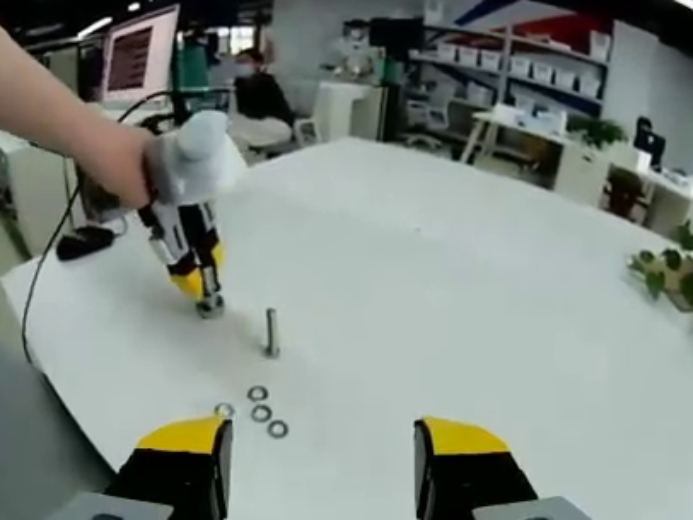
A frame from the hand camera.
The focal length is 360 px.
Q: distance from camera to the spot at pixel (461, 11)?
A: About 4.10 m.
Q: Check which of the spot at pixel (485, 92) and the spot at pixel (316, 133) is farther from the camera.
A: The spot at pixel (485, 92).
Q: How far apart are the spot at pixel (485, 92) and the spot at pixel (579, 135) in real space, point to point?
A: About 2.20 m.
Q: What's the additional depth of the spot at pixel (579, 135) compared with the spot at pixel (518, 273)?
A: About 1.96 m.
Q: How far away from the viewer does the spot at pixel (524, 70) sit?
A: About 3.92 m.
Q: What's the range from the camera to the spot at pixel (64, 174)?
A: About 1.58 m.
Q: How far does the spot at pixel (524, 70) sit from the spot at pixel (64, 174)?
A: About 5.09 m.
